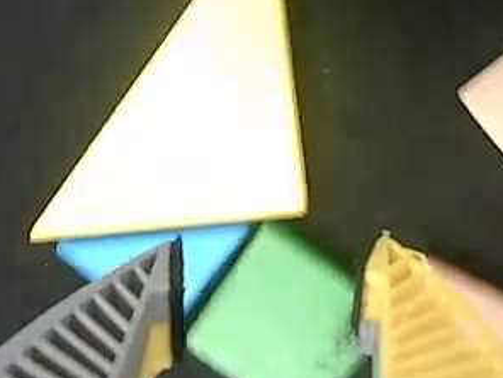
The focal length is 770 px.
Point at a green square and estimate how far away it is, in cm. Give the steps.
Position in the image: (274, 327)
Opposite edges: (223, 280), (355, 368)
Apparent size = sqrt((355 - 223)**2 + (368 - 280)**2) = 159 px
Actual size ~ 3.6 cm
Depth = focal length * actual size / apparent size = 770 * 3.6 / 159 = 17.4 cm
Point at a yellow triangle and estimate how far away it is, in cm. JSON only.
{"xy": [197, 147], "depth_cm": 17.4}
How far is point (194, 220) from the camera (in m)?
0.18
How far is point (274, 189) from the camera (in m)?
0.17
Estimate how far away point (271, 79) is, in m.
0.17
